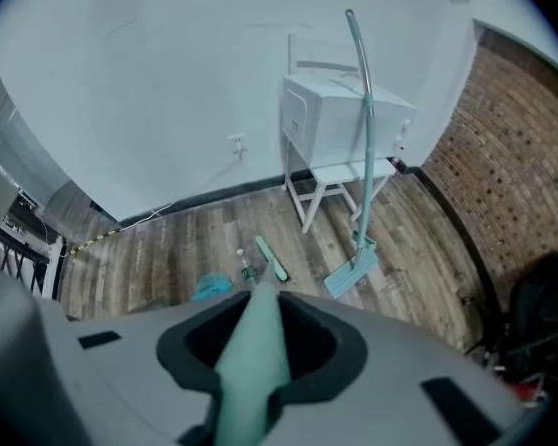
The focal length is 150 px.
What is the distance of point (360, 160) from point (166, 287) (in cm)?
114.7

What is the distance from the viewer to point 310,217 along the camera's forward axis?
73.3 centimetres

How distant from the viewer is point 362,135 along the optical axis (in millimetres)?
433

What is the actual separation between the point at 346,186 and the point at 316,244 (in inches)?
21.28

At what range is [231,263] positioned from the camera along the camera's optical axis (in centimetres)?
77.9

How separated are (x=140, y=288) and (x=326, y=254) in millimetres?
1122

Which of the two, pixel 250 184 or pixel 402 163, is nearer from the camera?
pixel 250 184

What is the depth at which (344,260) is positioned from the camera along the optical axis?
0.799 meters

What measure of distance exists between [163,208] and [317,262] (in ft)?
3.423

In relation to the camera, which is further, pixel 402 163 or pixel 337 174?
pixel 402 163

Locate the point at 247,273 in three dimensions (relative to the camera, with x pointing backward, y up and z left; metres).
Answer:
(-0.703, -0.246, 0.150)

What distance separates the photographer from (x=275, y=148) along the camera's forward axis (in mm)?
798

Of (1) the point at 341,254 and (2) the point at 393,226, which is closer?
(1) the point at 341,254

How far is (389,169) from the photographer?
1.827 feet

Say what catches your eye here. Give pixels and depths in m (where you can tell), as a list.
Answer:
- small green bottle (245, 270): 0.706 m
- teal broom handle (249, 373)
- white table (346, 173): 0.530 m

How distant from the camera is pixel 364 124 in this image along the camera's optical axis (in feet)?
1.296

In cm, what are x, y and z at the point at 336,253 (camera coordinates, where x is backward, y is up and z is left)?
(-81.9, -17.1, -32.2)

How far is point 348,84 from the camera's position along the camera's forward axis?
38.9cm
